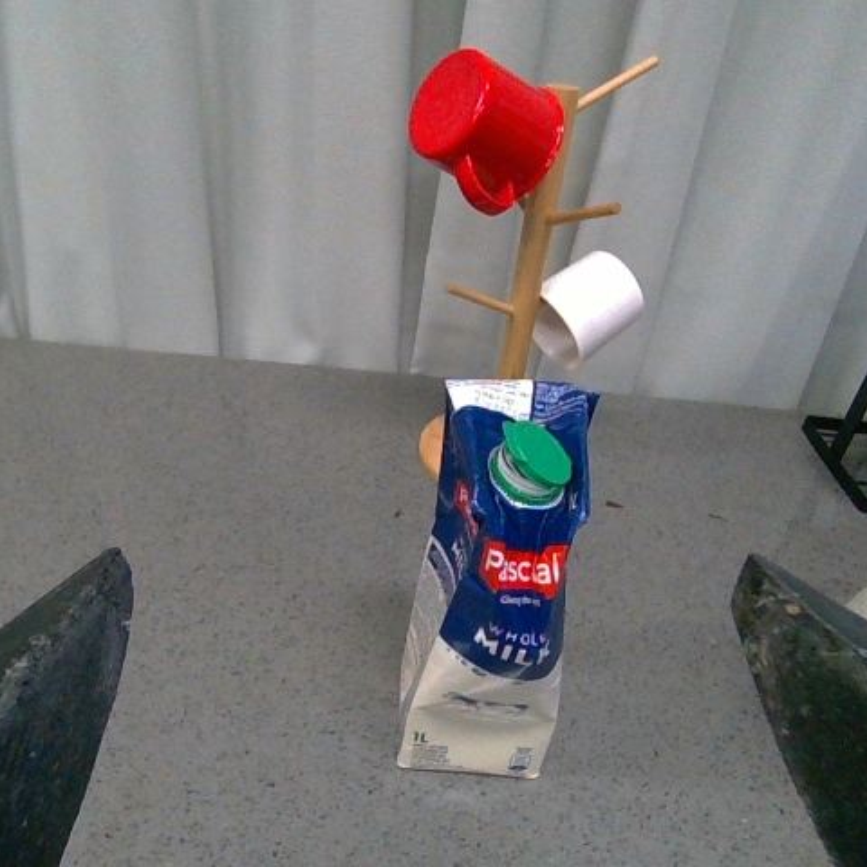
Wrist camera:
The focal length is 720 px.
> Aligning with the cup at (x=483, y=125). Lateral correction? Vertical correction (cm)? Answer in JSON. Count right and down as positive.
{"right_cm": 6.0, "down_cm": -2.1}
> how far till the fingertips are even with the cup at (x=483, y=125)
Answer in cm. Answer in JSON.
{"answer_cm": 36.4}
